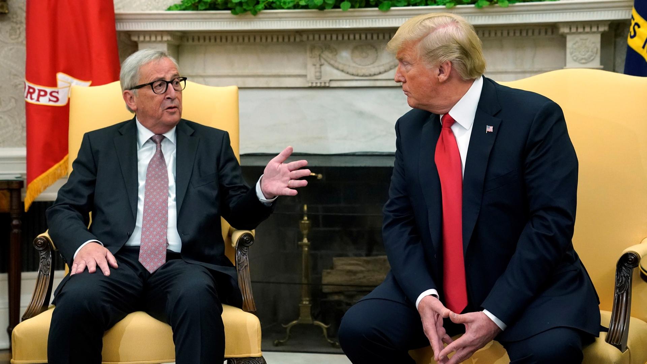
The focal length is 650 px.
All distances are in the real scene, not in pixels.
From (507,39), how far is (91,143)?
221cm

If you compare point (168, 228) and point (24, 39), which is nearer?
point (168, 228)

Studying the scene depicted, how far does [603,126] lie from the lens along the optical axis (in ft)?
7.00

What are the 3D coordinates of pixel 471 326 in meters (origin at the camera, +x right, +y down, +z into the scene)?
(0.37, 0.36, 1.63)

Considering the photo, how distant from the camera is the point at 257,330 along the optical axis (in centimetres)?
195

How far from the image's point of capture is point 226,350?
76.8 inches

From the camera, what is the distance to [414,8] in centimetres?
332

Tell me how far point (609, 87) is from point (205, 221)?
142cm

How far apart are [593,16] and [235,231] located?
2.13m

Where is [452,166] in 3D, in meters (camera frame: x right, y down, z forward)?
(0.36, -0.04, 1.81)

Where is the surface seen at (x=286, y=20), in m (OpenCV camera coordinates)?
(-0.19, -0.85, 3.40)

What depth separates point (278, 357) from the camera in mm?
3113

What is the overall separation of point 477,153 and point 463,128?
11cm

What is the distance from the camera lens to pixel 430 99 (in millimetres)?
1852

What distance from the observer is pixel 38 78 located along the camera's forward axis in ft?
10.4

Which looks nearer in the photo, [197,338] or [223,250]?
[197,338]

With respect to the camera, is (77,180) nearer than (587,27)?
Yes

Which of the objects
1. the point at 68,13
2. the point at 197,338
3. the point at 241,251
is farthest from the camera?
the point at 68,13

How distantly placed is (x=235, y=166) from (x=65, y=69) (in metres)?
1.34

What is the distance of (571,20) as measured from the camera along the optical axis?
323cm

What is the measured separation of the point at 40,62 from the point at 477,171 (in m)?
2.33

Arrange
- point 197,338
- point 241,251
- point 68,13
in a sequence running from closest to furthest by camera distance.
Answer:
point 197,338 → point 241,251 → point 68,13

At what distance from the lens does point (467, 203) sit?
1763 millimetres
